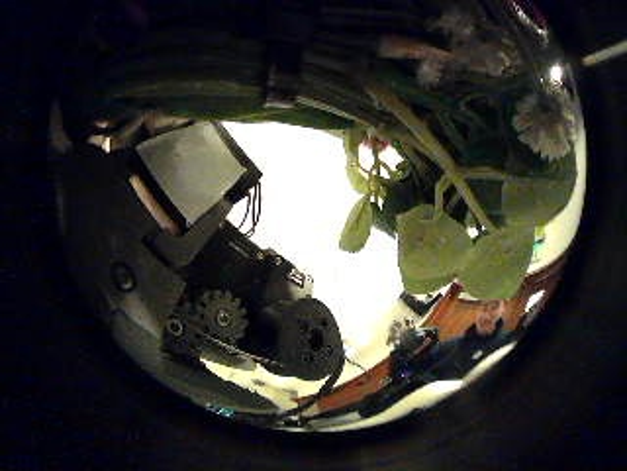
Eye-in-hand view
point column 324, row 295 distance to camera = 94.3 cm
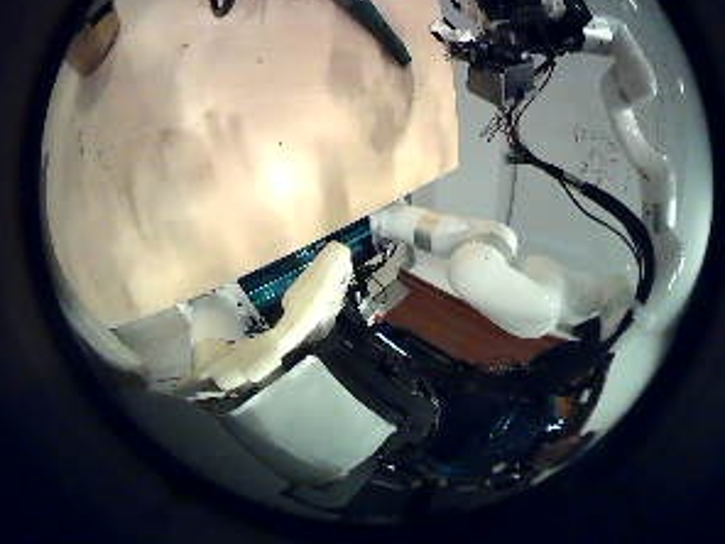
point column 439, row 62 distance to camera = 26.8 cm
